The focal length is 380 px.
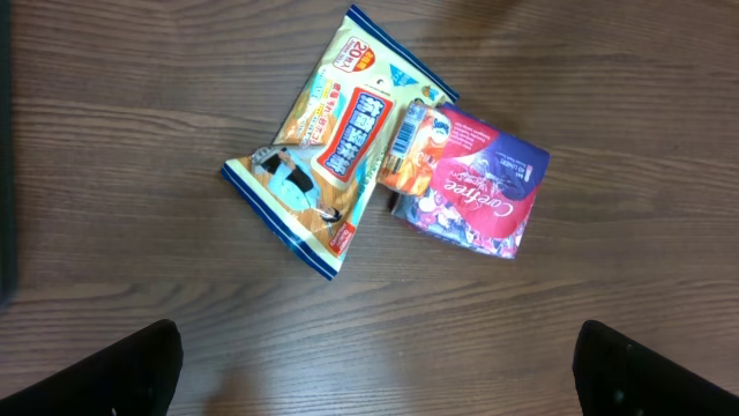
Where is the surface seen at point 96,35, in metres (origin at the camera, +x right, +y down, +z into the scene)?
(-0.240, -0.152, 0.325)

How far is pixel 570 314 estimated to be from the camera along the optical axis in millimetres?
466

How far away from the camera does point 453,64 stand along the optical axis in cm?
40.4

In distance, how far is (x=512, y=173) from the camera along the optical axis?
1.205 ft

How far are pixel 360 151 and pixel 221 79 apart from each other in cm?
15.0

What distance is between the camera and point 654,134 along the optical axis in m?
0.47

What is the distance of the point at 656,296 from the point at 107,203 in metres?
0.65

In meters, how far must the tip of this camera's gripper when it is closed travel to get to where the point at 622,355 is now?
0.06

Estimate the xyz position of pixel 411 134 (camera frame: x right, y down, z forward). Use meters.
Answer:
(0.034, -0.061, 0.310)

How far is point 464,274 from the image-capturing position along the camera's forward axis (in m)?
0.43

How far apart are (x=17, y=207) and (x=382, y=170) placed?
318 mm

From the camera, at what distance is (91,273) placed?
1.114ft

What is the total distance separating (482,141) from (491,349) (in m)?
0.25

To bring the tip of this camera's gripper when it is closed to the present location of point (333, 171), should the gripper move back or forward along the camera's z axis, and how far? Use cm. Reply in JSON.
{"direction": "forward", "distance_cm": 25.5}

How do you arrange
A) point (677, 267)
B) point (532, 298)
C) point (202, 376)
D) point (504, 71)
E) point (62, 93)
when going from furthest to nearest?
point (677, 267) → point (532, 298) → point (504, 71) → point (202, 376) → point (62, 93)

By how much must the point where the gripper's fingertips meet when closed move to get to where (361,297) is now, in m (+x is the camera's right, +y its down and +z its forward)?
(-0.008, 0.061, 0.306)

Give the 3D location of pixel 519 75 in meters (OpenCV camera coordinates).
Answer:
(0.168, -0.151, 0.424)

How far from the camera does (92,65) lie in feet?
1.07

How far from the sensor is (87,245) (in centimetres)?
33.7

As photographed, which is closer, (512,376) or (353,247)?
(353,247)

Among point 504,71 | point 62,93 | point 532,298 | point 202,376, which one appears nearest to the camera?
point 62,93

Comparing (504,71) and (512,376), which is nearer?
(504,71)

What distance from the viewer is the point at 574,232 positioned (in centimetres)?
45.7

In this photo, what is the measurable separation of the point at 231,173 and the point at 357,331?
209 millimetres

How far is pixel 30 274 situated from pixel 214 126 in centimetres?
20.6

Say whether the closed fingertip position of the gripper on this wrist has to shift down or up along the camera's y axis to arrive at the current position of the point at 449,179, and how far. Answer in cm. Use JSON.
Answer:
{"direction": "up", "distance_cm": 6.1}

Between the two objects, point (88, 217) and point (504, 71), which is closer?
point (88, 217)
